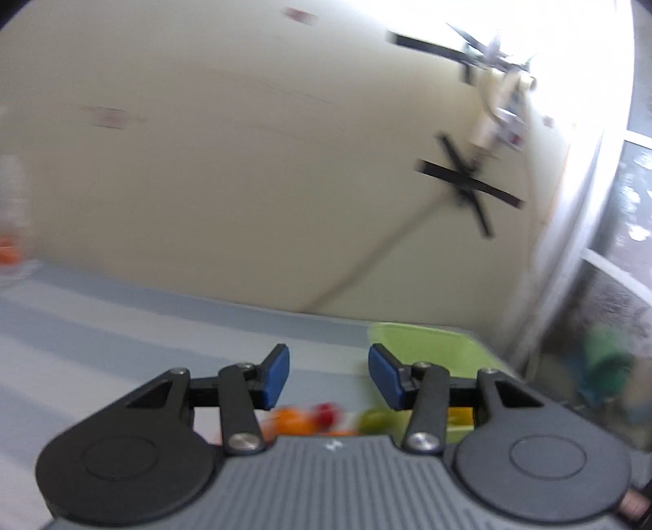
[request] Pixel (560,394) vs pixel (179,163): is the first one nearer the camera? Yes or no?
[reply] No
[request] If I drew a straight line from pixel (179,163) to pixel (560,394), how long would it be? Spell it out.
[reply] Seventy-eight centimetres
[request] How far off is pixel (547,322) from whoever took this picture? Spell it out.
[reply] Fifty-three centimetres
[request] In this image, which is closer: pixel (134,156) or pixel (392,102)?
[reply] Pixel (134,156)
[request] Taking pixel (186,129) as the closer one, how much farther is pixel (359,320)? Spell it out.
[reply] Twenty centimetres
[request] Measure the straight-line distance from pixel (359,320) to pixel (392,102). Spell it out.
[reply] Thirty-four centimetres
